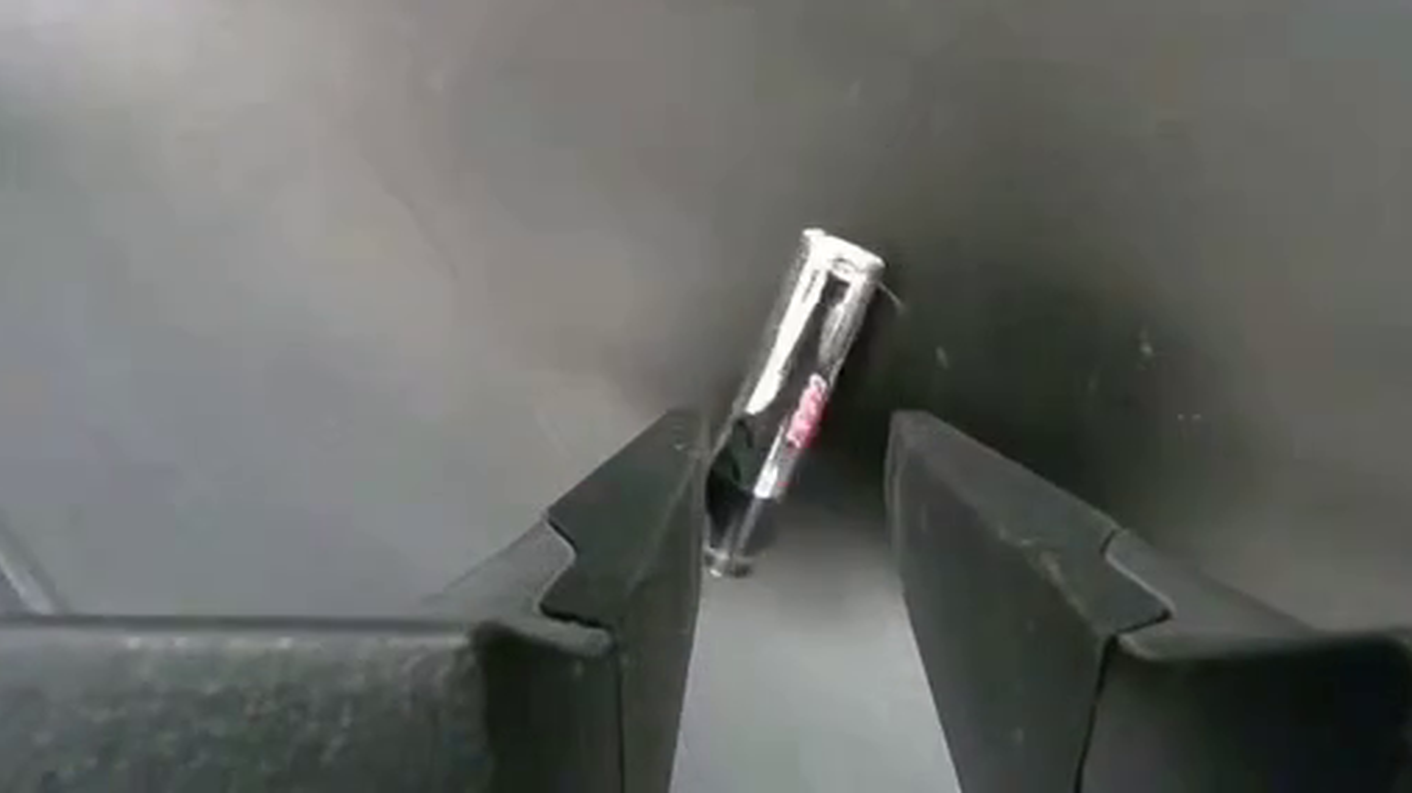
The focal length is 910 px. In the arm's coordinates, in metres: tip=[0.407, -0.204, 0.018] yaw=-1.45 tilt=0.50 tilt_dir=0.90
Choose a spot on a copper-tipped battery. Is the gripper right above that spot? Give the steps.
Copper-tipped battery: pixel (761, 441)
Spot straight below the gripper: (808, 456)
Gap right in the picture ≈ -0.006 m
Gap up in the picture ≈ 0.002 m
Picture right, in the arm's axes = (cos(yaw), sin(yaw)) = (cos(-1.45), sin(-1.45)) = (0.121, -0.993)
Picture up, in the arm's axes = (-sin(yaw), cos(yaw)) = (0.993, 0.121)
Move = gap right × picture right + gap up × picture up = -0.006 × (0.121, -0.993) + 0.002 × (0.993, 0.121) = (0.001, 0.006) m
Target = tip + move = (0.407, -0.204) + (0.001, 0.006) = (0.408, -0.198) m
Distance to move = √(0.001² + 0.006²) = 0.006 m
Lined up (within 0.02 m)? 0.006 < 0.02, so yes
